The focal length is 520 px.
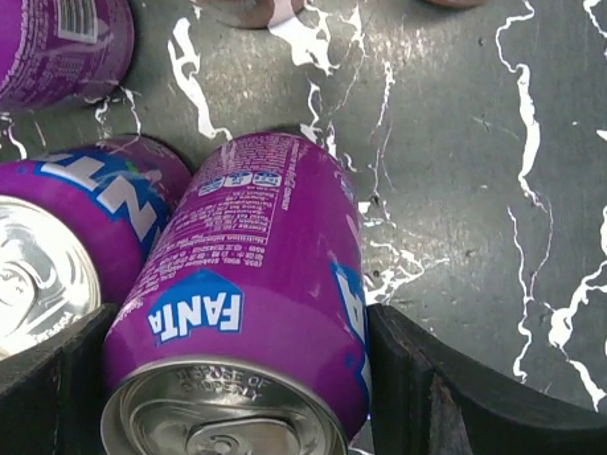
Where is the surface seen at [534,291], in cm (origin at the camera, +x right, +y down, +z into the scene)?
(11.4, 3.2, 26.0)

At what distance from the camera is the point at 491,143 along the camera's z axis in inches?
9.51

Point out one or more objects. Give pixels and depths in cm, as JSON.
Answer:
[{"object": "purple Fanta can", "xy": [249, 263], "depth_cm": 11.3}]

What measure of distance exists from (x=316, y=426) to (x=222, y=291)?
0.034 m

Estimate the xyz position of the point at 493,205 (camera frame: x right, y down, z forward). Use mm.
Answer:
(89, -10, 249)

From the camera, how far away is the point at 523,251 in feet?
0.837

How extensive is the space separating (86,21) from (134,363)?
0.127 m

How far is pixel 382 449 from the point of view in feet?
0.393

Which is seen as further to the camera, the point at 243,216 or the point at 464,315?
the point at 464,315

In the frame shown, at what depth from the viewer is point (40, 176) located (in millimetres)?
142

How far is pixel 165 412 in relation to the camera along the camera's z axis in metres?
0.105

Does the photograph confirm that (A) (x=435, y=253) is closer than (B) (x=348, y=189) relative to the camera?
No

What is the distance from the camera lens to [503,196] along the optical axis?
9.76 inches

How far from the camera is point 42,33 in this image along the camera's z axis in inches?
5.76

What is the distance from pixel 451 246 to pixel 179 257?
0.169 meters

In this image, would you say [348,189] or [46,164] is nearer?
[46,164]

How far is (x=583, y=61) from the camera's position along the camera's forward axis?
0.232 meters

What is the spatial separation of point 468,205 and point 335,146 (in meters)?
0.069
